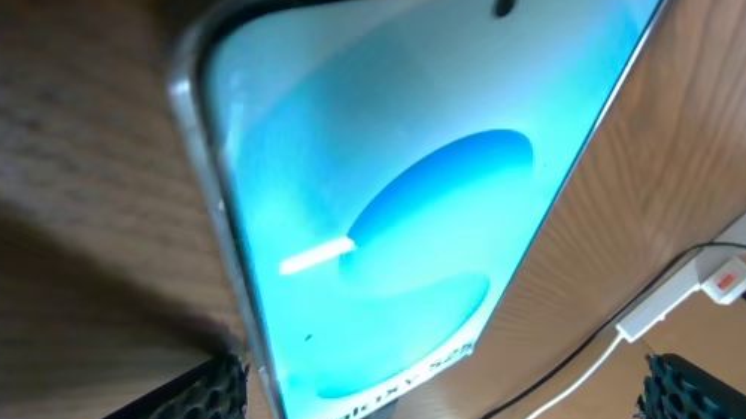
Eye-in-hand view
The distance separating the phone from the fingertips is 6 centimetres.
